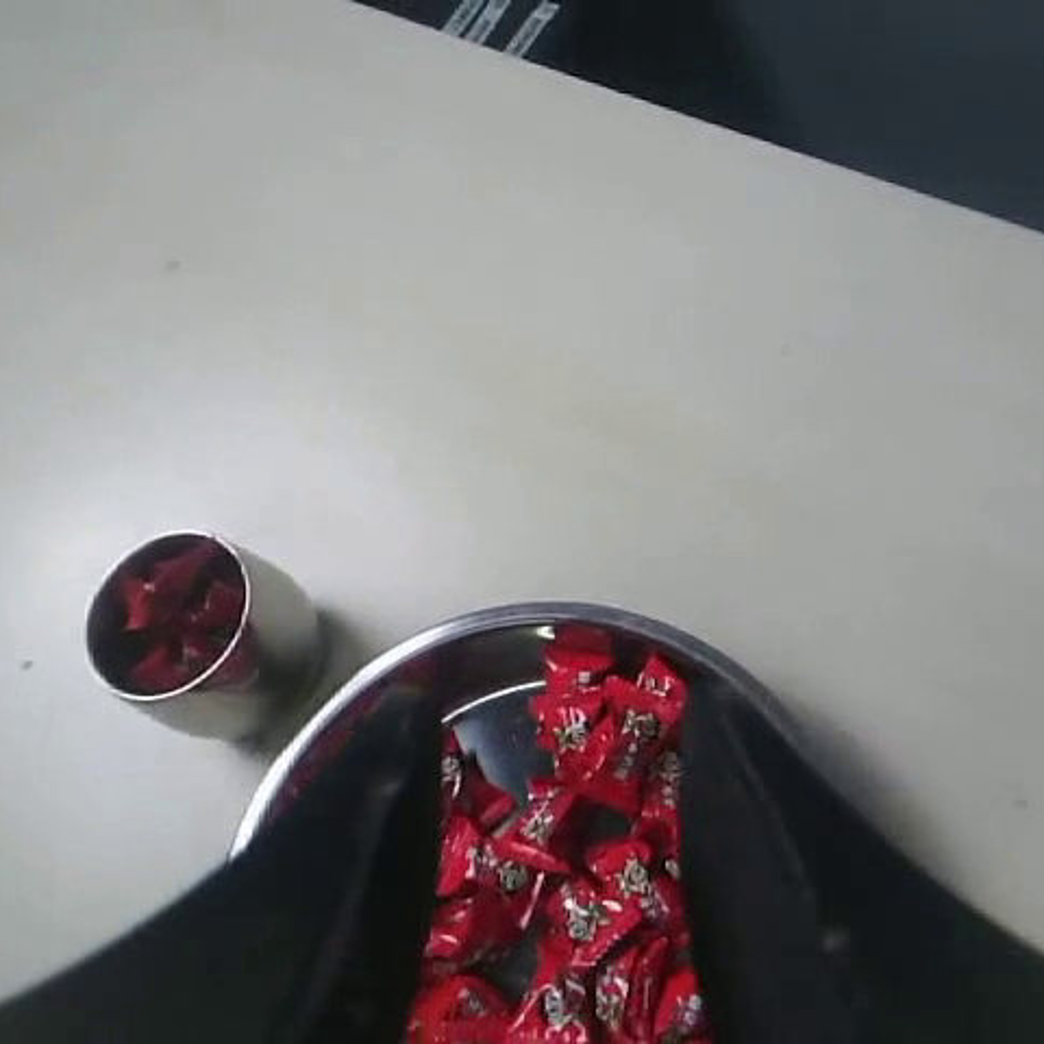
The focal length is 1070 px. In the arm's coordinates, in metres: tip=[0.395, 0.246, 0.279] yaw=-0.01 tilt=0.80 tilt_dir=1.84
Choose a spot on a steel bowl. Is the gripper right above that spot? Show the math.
Steel bowl: pixel (510, 623)
Spot straight below the gripper: (773, 890)
Gap right in the picture ~ -0.092 m
Gap up in the picture ~ 0.094 m
Picture right, in the arm's axes = (cos(yaw), sin(yaw)) = (cos(-0.01), sin(-0.01)) = (1.000, -0.010)
Picture up, in the arm's axes = (-sin(yaw), cos(yaw)) = (0.010, 1.000)
Move = gap right * picture right + gap up * picture up = -0.092 * (1.000, -0.010) + 0.094 * (0.010, 1.000) = (-0.091, 0.095) m
New position = tip + move = (0.395, 0.246) + (-0.091, 0.095) = (0.304, 0.341) m
Distance to move = sqrt((-0.091)**2 + 0.095**2) = 0.132 m
Lined up (within 0.02 m)? 0.132 >= 0.02, so no
